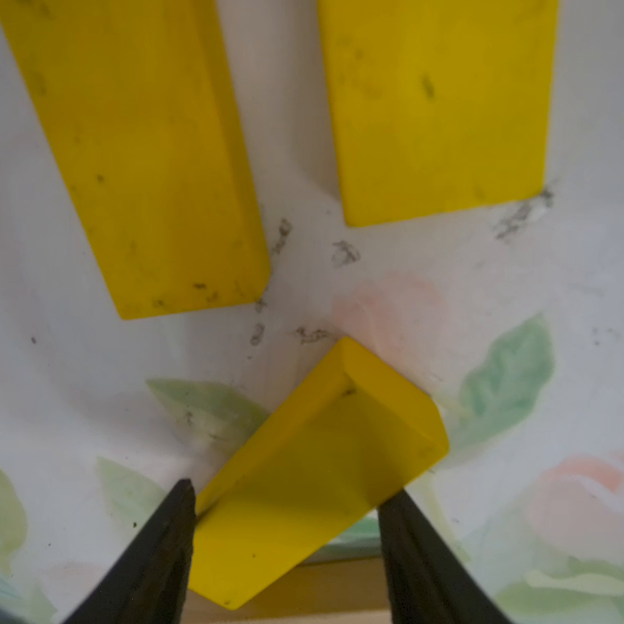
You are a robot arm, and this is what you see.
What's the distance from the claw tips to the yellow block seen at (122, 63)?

9.7 cm

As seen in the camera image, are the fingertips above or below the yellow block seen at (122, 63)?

below

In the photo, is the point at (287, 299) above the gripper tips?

yes

